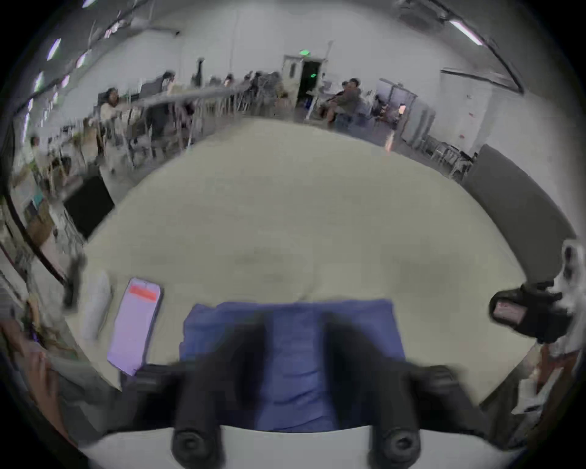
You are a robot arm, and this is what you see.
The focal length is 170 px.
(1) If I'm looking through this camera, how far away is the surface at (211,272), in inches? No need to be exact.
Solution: The camera is 10 in from the surface at (211,272).
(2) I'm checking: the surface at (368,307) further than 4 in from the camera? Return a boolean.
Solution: true
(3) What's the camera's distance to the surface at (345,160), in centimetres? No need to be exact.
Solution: Roughly 70 cm from the viewpoint.
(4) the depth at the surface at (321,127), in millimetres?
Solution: I'd estimate 3562 mm.
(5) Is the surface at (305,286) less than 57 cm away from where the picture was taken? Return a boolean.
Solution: true
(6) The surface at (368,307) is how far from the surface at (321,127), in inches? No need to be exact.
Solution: Close to 168 in.
